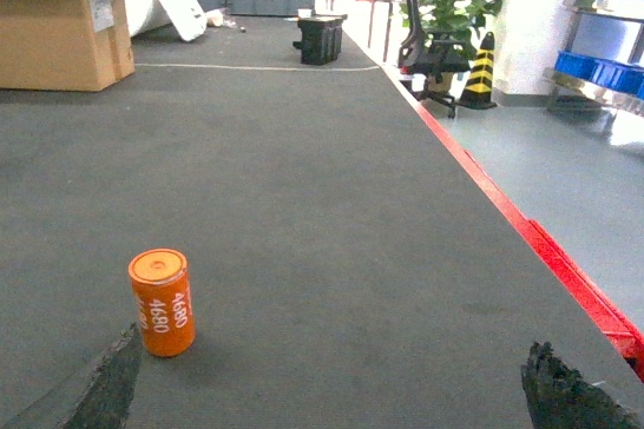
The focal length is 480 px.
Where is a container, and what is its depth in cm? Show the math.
Location: (157, 271)
Edges: (155, 250), (172, 355)
Span in the image = √((172 - 155)² + (355 - 250)²) = 106 px
Actual span ≈ 8.9 cm
Distance = focal length · actual span / span in the image = 480 · 8.9 / 106 = 40.3 cm
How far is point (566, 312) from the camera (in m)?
0.464
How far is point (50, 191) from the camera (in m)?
0.679
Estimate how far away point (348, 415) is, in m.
0.355
